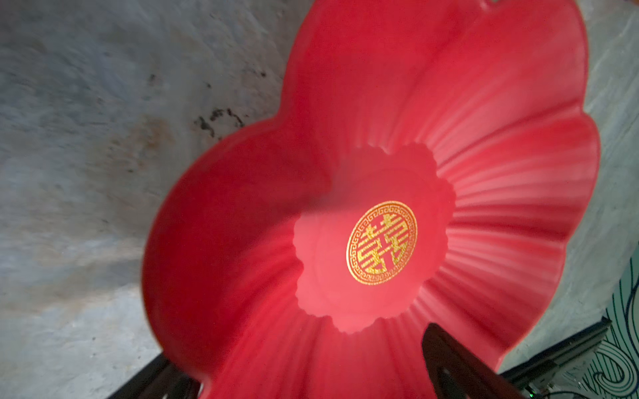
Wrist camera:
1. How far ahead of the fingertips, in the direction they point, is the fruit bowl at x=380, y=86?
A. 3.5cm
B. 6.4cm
B
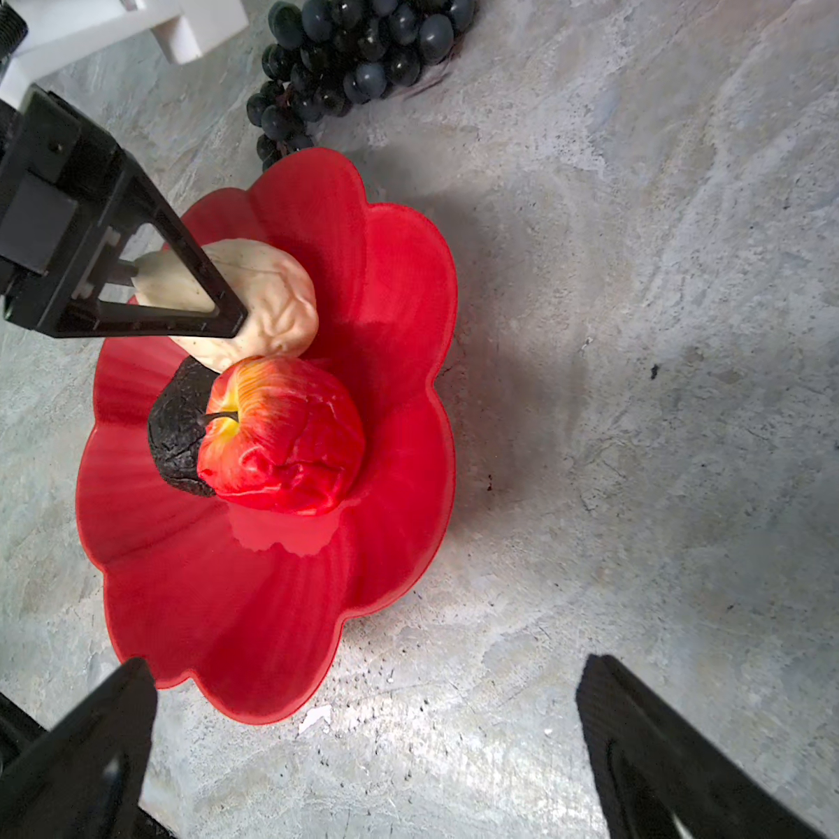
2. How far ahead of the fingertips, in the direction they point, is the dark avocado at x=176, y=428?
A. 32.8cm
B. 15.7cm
B
